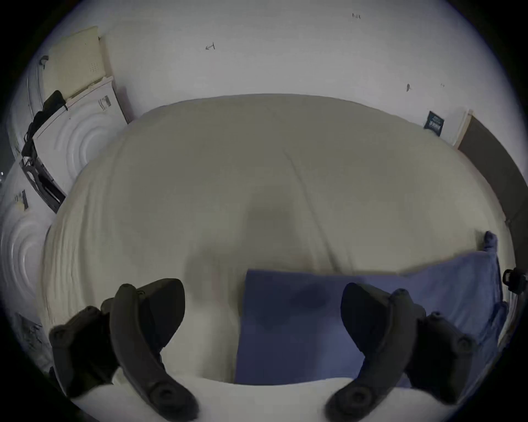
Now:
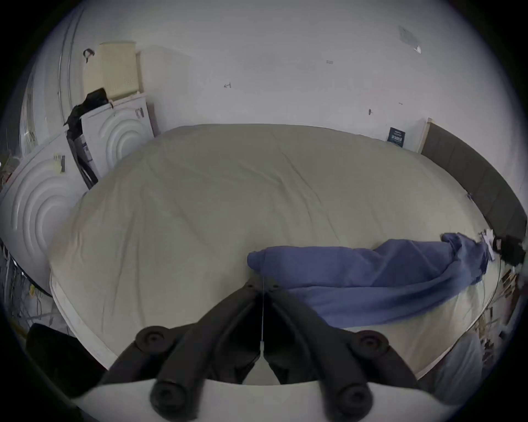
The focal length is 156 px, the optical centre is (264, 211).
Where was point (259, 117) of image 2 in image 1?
[256, 86]
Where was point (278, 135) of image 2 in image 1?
[280, 113]
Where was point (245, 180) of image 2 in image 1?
[180, 272]
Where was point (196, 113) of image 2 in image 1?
[172, 88]
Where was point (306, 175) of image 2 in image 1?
[338, 250]
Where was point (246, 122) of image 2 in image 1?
[237, 93]
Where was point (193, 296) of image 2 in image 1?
out of view
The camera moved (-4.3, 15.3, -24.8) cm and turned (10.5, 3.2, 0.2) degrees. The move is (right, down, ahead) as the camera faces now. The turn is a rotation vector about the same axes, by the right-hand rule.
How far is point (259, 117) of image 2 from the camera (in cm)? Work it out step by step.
In image 1: (256, 86)
Lens distortion: too large to triangulate
Estimated depth: about 91.4 cm
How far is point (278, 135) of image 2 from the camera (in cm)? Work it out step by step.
In image 1: (280, 113)
Lens distortion: too large to triangulate
Estimated depth: about 65.1 cm
